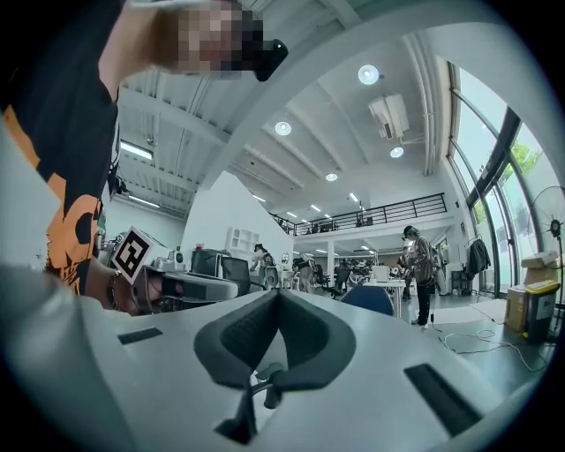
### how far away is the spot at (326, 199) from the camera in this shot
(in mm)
Close to 7750 millimetres.

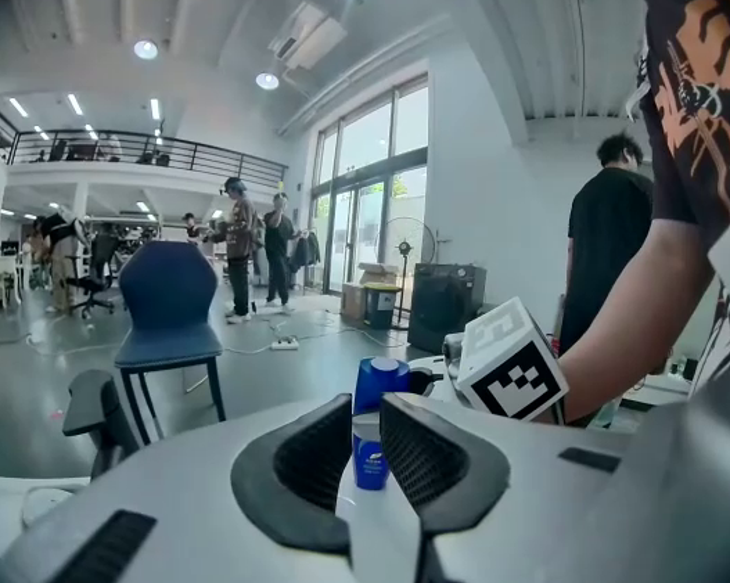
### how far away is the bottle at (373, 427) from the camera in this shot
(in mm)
Close to 172 millimetres.

